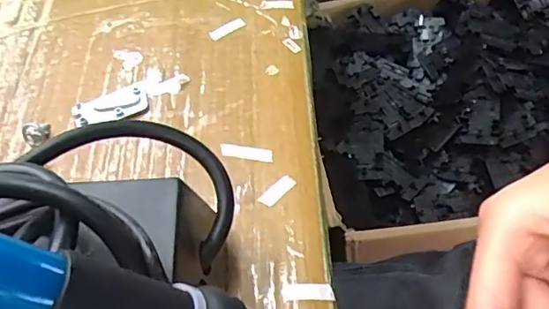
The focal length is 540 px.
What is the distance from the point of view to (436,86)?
31.83 inches

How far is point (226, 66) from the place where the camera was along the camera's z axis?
0.269m

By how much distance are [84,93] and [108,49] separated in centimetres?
3.2

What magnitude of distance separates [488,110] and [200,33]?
0.560 meters

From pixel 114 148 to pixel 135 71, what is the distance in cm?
4.8

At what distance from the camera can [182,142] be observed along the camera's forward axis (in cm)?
18.5

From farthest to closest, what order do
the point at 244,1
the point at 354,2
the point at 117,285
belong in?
the point at 354,2 > the point at 244,1 > the point at 117,285

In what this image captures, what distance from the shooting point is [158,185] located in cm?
16.9

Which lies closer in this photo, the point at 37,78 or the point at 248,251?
the point at 248,251

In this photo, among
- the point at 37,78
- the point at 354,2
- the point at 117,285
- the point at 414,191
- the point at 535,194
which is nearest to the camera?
the point at 117,285

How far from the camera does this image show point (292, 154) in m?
0.237

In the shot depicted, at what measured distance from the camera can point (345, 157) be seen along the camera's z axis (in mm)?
728

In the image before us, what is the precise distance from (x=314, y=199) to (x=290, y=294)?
1.73 inches

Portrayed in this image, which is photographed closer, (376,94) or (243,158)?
(243,158)

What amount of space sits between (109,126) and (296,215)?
3.26 inches

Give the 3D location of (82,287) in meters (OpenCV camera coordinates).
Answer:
(-0.037, 0.025, 0.103)

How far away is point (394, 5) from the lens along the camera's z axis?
35.27 inches

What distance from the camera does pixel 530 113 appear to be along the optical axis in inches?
29.31

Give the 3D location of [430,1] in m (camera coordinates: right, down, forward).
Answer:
(0.259, -0.254, 0.891)

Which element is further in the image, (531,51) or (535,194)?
(531,51)

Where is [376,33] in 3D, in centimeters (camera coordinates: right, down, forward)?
(16.6, -19.8, 87.4)

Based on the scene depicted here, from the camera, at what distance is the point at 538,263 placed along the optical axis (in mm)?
204

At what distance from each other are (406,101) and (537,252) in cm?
60.1
